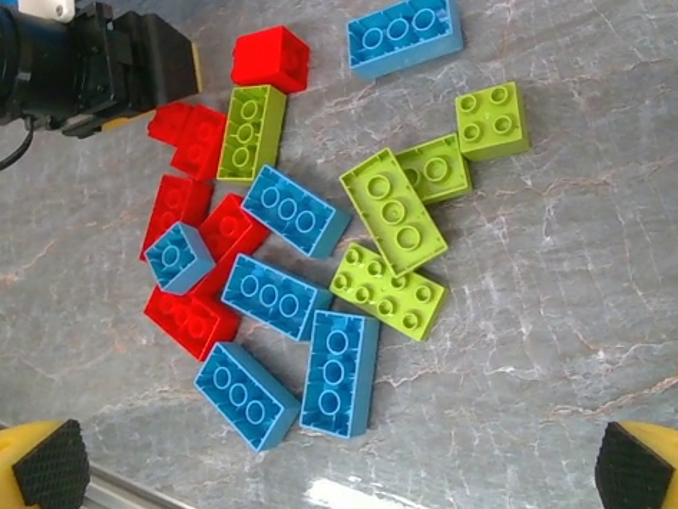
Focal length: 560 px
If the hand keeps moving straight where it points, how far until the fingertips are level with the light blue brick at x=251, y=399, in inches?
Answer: 7.3
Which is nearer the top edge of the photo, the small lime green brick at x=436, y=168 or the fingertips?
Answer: The small lime green brick at x=436, y=168
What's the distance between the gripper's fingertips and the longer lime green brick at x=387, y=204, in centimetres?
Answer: 21.4
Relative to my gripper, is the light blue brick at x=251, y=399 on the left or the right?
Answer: left
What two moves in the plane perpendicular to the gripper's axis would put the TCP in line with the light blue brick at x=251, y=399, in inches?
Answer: left: 2.0, down: 6.2
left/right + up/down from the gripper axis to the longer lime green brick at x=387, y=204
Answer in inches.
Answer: right: 1.0, down: 1.7
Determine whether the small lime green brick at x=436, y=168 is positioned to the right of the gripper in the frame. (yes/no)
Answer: Yes
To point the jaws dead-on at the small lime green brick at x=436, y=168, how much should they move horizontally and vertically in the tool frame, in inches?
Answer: right: 2.1, down: 1.1
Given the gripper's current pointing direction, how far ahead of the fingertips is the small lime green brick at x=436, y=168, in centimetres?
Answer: 22.4
